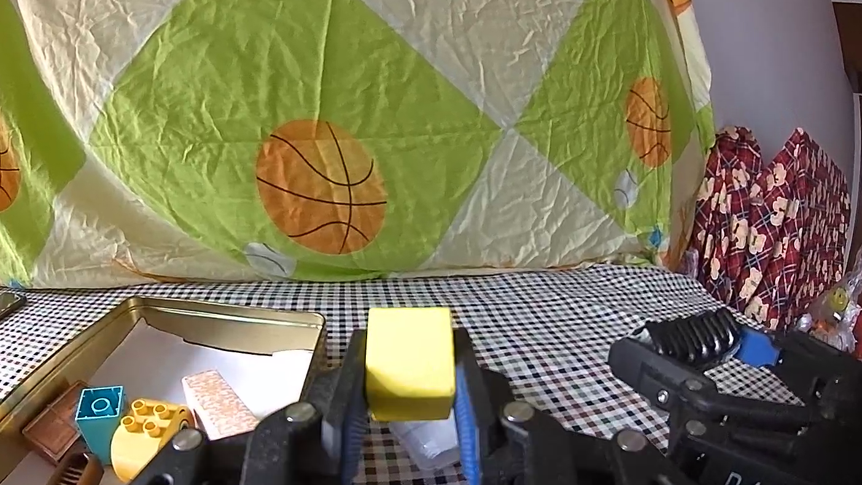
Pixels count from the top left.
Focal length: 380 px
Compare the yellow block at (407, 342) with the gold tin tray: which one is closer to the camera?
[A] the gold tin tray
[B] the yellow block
B
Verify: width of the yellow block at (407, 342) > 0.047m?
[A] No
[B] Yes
A
